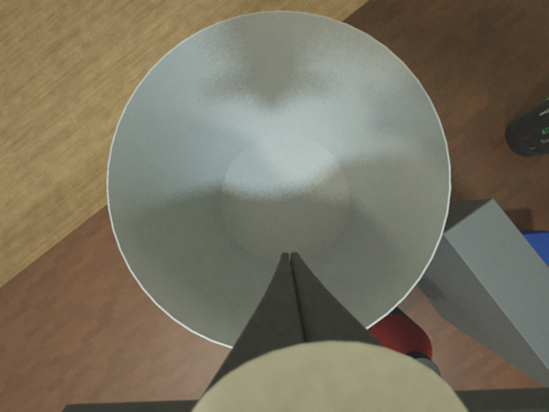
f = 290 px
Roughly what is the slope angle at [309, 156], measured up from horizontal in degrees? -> 0 degrees
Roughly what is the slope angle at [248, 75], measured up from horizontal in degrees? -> 86 degrees
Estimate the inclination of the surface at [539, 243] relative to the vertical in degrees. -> 90 degrees
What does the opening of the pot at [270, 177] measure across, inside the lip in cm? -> 25.7cm
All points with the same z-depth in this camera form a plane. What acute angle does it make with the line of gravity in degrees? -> 84 degrees
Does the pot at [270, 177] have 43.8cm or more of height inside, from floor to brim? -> no
